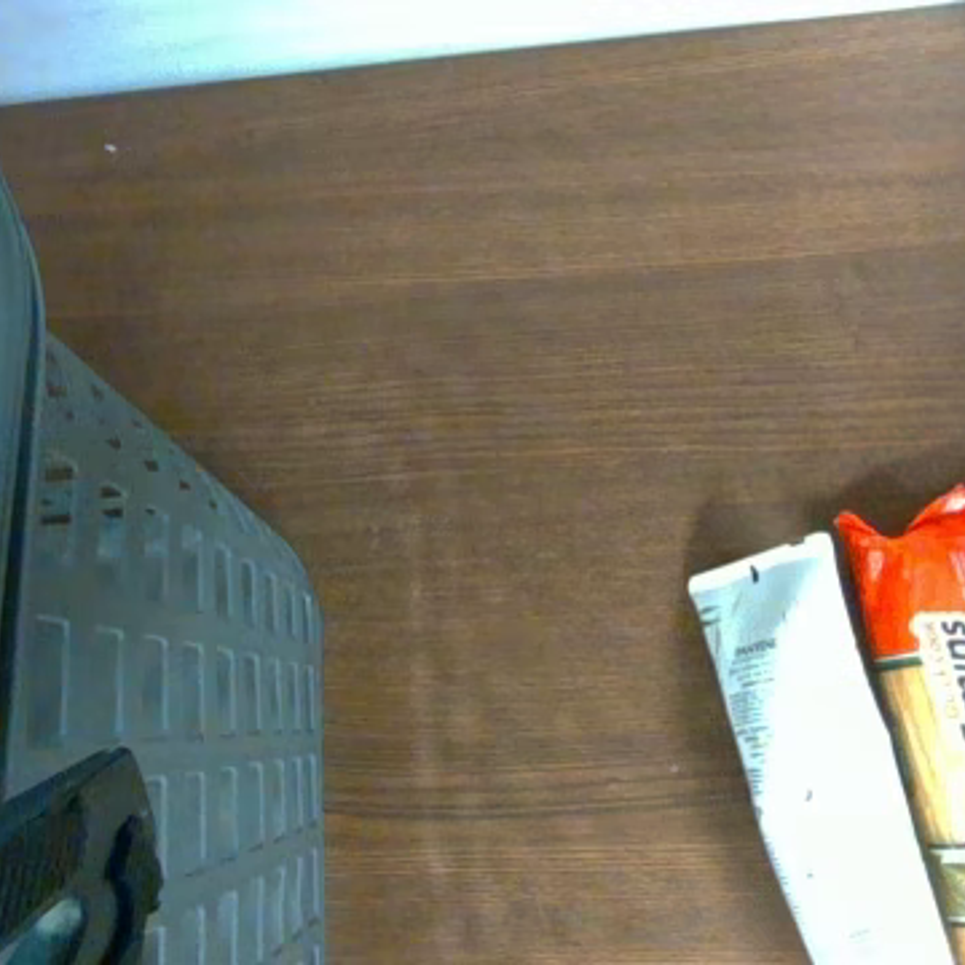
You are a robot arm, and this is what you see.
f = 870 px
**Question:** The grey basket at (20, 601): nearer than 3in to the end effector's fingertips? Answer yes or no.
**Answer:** no

